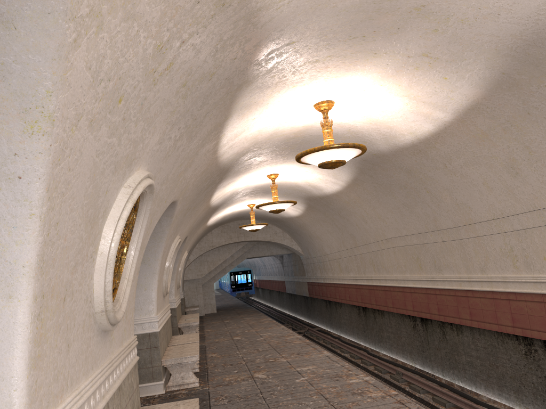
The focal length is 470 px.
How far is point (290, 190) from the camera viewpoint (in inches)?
535

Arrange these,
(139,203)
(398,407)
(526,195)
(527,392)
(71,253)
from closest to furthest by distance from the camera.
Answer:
(71,253), (139,203), (398,407), (526,195), (527,392)

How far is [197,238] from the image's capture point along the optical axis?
17.5m

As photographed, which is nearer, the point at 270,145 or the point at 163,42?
the point at 163,42

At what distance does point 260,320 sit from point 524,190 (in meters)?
11.6

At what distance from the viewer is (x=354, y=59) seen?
5.38 meters

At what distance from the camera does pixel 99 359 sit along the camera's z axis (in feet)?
10.8

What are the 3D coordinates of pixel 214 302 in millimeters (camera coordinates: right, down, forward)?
(-2782, 4661, 22527)

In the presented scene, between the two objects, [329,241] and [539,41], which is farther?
[329,241]

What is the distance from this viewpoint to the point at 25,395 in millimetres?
1918

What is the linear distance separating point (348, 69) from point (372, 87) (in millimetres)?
742

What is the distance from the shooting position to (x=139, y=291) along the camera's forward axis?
7.72 metres

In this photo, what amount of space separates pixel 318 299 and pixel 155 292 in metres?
13.5

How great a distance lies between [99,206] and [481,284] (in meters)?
7.33

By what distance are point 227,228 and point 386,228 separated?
10367 mm

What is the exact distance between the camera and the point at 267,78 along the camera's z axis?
16.4 ft

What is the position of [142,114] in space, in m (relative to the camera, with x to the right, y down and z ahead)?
(-0.80, -0.55, 2.88)

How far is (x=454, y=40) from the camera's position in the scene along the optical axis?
4916mm

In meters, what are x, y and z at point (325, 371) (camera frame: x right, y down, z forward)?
(0.86, 2.75, 7.79)

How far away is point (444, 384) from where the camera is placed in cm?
961

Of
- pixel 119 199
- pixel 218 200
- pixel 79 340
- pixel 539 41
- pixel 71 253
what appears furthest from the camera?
pixel 218 200

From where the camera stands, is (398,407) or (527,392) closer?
(398,407)

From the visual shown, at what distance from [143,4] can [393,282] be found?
1101 cm
